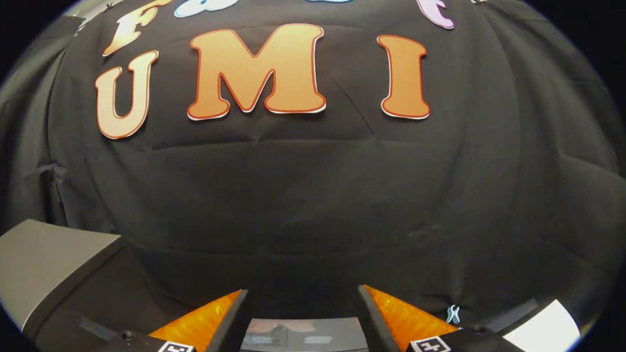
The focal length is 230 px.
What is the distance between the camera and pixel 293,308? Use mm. 762
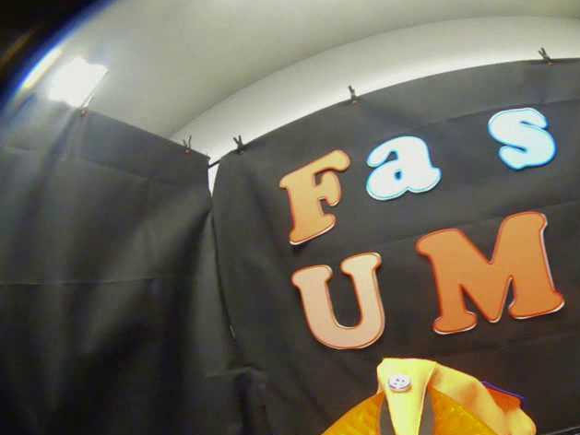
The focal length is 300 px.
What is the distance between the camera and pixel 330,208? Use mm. 1053
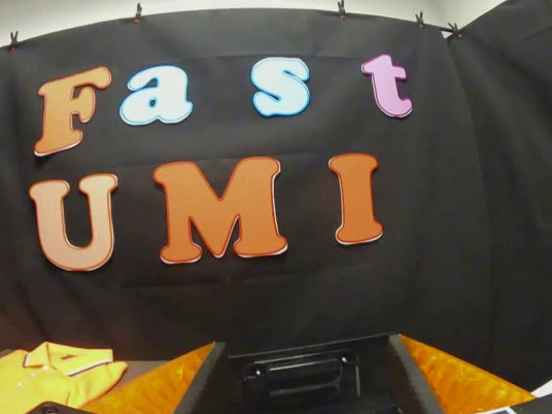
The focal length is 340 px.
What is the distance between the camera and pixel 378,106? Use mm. 1122
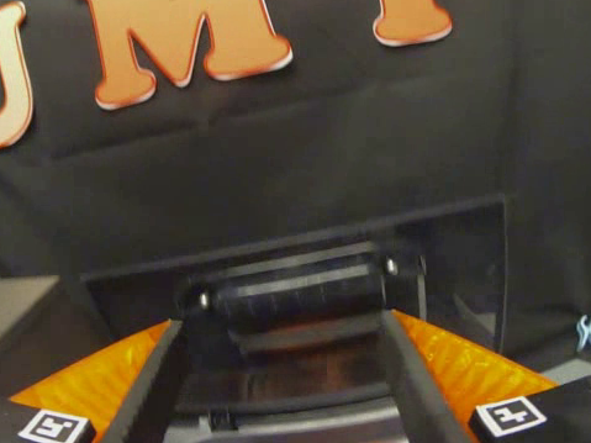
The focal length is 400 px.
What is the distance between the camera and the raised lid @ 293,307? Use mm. 333
